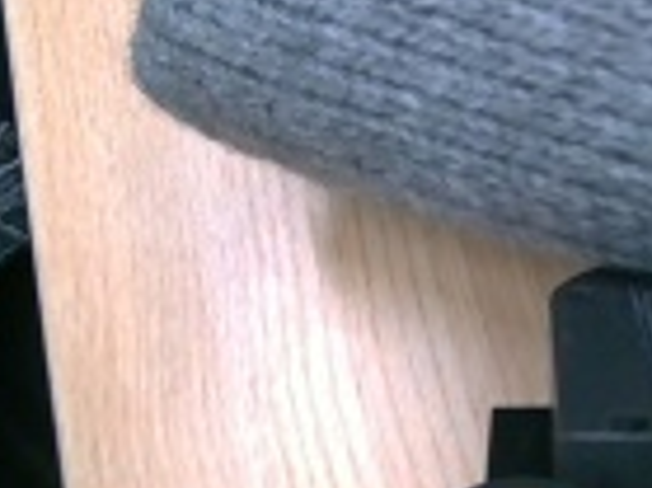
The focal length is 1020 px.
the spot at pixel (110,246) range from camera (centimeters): 14.5
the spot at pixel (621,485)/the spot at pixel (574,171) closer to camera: spot at pixel (621,485)
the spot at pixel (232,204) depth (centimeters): 14.2
